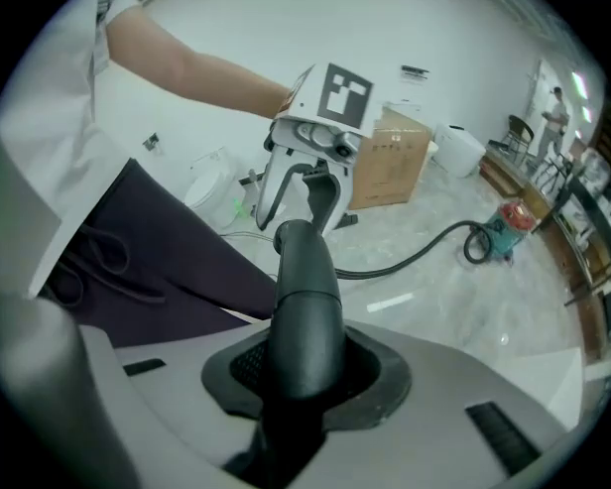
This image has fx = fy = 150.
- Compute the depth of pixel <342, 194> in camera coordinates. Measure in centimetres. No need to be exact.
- Approximately 18 centimetres.
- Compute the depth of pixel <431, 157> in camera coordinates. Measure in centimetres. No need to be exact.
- Approximately 146 centimetres.
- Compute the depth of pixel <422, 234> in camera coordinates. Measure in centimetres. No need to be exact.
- Approximately 97 centimetres.
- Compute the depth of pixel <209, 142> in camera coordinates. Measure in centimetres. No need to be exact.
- Approximately 126 centimetres.
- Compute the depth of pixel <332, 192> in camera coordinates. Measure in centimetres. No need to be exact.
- Approximately 19 centimetres.
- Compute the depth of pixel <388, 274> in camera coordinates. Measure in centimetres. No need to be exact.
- Approximately 88 centimetres.
